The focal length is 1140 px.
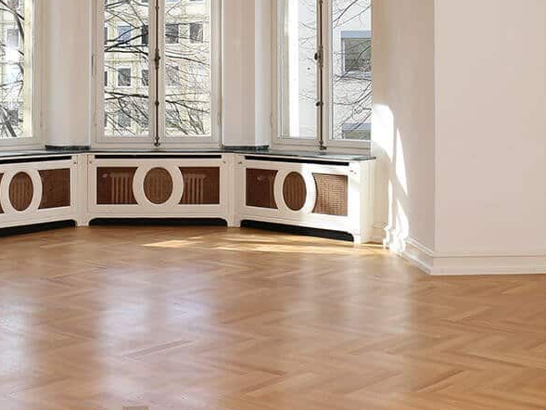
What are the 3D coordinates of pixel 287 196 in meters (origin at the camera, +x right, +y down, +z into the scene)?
(0.13, -0.08, 10.38)

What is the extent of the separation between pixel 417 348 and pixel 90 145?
615 centimetres

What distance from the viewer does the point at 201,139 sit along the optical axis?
1111 centimetres

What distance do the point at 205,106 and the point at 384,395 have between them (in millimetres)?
6836

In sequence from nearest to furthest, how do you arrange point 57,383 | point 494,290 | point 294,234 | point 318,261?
point 57,383 → point 494,290 → point 318,261 → point 294,234

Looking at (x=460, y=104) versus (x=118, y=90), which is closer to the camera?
(x=460, y=104)

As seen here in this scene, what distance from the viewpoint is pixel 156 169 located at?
10809 mm

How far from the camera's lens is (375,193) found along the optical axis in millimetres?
9740

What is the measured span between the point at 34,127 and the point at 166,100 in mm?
1306

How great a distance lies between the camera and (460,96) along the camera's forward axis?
788cm

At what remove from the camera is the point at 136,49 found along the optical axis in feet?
36.1

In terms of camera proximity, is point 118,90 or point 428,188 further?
point 118,90

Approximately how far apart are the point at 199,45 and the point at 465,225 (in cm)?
410

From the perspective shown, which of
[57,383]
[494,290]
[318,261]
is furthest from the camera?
[318,261]

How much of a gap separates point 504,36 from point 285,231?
3.28 m

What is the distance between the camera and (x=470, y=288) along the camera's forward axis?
732 centimetres

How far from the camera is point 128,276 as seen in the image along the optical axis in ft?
25.1

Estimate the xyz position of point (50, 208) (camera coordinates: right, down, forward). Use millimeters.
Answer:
(-2071, 30, 10450)

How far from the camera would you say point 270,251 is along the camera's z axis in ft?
29.8

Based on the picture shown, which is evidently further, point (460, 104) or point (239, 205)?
point (239, 205)

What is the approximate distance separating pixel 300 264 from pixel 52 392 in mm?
3981

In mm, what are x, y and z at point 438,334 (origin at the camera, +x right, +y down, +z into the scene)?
(832, 656, 5844)

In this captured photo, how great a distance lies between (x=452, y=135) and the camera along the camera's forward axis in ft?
25.9
